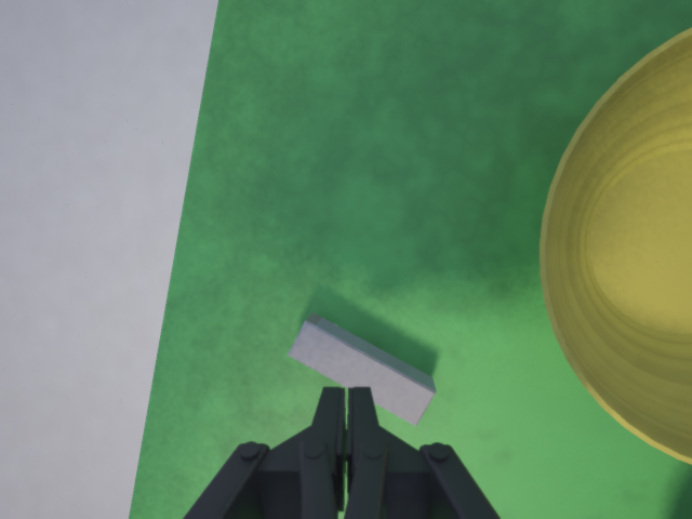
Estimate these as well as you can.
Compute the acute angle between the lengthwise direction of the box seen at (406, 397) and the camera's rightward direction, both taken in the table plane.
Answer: 28°
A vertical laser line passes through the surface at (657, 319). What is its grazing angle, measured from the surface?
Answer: 90°
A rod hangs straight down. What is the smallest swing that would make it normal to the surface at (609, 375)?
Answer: 57°
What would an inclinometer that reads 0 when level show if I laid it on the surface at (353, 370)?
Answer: 0°
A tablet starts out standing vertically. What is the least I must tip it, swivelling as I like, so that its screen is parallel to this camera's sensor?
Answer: 82°
